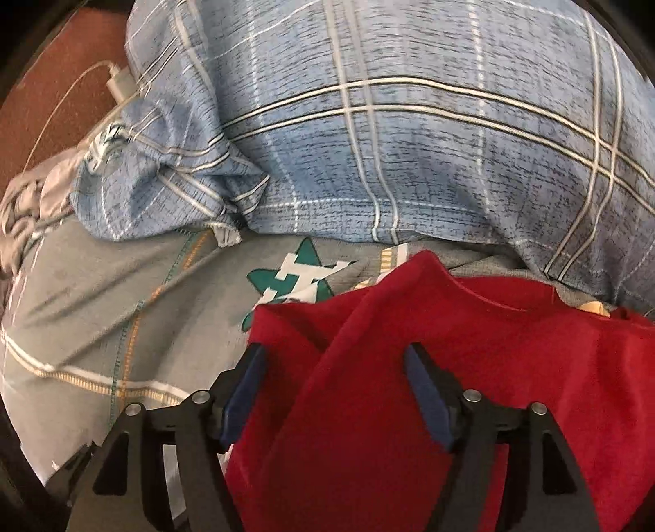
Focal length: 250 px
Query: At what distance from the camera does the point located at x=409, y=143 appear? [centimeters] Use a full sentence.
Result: In this image, the depth of the point located at x=409, y=143 is roughly 11.9 centimeters.
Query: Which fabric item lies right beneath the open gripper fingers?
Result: The red fabric lies right beneath the gripper fingers.
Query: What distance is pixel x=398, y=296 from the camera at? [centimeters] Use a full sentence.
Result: Looking through the camera, pixel x=398, y=296 is about 12.1 centimeters away.
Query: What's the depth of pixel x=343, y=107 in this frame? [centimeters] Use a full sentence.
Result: The camera sees pixel x=343, y=107 at a depth of 12.3 centimeters.
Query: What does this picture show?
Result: It shows a close view of piled clothes or fabrics with two dark gripper fingers reaching in from the bottom.
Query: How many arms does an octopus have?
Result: An octopus has eight arms.
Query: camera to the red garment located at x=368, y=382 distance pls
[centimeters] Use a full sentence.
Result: The camera's distance to the red garment located at x=368, y=382 comes out to 10.6 centimeters.
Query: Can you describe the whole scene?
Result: Several rumpled fabrics lie in a heap, including a blue plaid one, a greyish one with a green star design, and a plain red one. Dark gripper fingers with blue-grey pads reach in from the bottom edge. A reddish-brown surface shows in the upper left corner.
